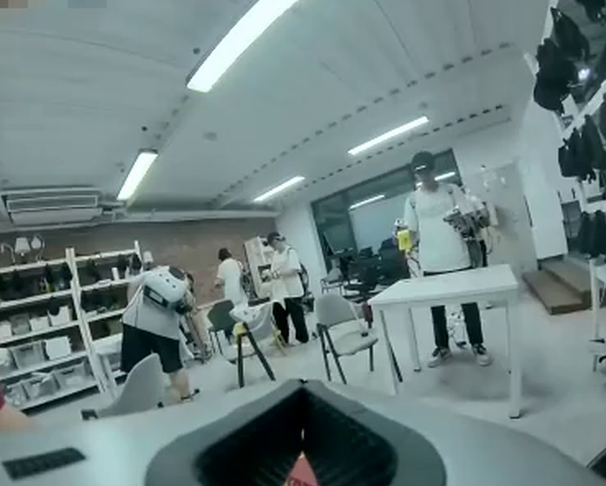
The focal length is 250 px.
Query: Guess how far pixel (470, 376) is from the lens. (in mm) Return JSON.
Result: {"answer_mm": 1431}
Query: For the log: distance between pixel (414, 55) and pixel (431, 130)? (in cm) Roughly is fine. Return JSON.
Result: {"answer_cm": 219}
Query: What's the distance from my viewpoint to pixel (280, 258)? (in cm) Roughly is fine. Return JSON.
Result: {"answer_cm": 321}
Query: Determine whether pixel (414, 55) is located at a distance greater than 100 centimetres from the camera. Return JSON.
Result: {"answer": true}
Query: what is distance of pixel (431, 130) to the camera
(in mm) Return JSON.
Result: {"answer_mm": 4015}
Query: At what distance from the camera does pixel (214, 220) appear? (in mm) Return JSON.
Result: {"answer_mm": 5204}
